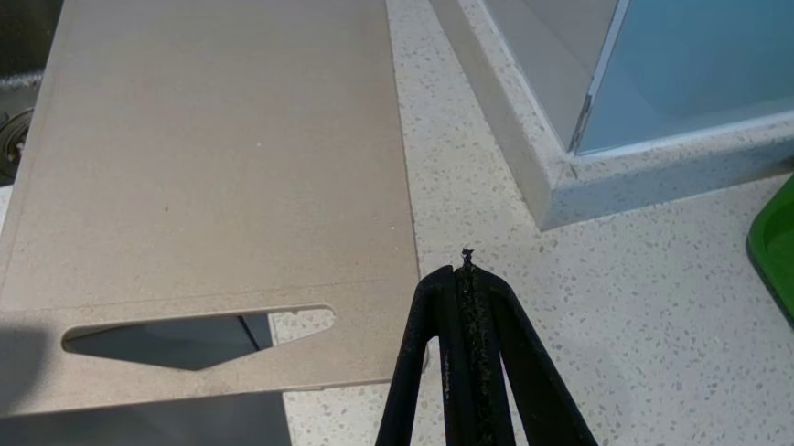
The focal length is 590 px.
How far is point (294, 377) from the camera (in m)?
0.31
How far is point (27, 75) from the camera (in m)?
0.70
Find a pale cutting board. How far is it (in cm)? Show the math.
Position in the image: (209, 202)
Edge pixels: (12, 196), (408, 196)
Size in pixels = 408 - 12 = 396 px
True size ≈ 24.7 cm
Distance = focal length * true size / size in pixels = 590 * 24.7 / 396 = 36.8 cm
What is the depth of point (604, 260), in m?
0.34
